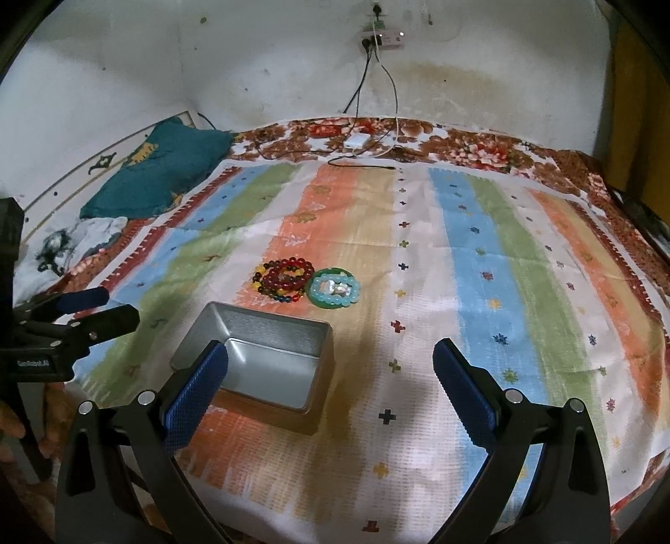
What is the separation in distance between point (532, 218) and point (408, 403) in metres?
0.551

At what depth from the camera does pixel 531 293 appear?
31.8cm

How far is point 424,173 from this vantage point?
65.4 cm

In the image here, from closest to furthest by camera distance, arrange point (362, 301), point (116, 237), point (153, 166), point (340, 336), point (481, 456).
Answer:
point (481, 456) < point (340, 336) < point (362, 301) < point (116, 237) < point (153, 166)

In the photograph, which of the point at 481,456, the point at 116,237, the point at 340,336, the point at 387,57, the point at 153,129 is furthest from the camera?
the point at 153,129

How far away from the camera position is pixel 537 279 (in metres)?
0.337

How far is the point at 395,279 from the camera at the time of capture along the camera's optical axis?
363 millimetres

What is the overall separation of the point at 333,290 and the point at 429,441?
0.744ft

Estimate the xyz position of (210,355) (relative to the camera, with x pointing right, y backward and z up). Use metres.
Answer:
(-0.050, -0.092, -0.033)

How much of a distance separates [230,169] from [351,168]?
426mm

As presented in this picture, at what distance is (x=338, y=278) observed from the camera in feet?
1.200

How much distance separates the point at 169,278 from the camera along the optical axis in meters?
0.394

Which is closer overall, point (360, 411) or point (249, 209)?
point (360, 411)

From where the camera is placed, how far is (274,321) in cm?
25.2

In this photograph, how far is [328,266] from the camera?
0.397 metres

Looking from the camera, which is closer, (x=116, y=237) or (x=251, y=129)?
(x=116, y=237)

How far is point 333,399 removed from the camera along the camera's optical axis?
236mm

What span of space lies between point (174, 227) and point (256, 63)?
86.9 centimetres

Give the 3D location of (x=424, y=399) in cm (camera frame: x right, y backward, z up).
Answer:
(9.0, -22.5, -12.5)

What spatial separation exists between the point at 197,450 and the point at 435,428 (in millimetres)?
234

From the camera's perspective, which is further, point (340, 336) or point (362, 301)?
point (362, 301)

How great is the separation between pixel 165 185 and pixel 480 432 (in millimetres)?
836

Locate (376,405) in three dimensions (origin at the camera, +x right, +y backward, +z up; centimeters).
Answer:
(4.1, -22.7, -12.8)
